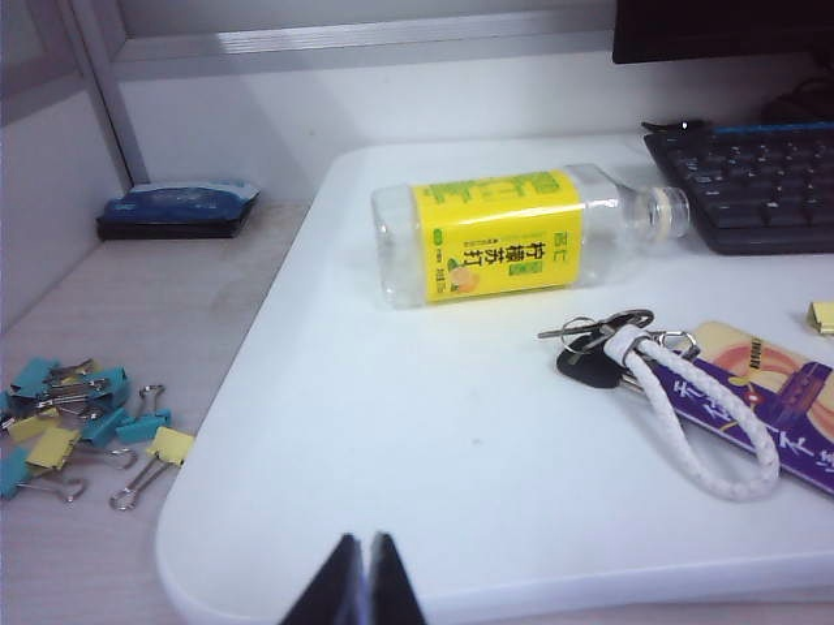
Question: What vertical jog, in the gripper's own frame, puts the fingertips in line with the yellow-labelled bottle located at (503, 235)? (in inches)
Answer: down by 1.3 in

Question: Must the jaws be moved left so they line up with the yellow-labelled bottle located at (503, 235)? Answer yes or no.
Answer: no

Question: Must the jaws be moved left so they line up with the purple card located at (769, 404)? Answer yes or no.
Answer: no

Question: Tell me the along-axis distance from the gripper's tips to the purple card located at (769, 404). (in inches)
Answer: 5.0 in

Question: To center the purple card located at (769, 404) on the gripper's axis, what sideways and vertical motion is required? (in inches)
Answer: right by 5.7 in; down by 2.7 in

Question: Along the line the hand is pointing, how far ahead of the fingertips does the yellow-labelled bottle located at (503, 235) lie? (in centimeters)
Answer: 22.1 cm

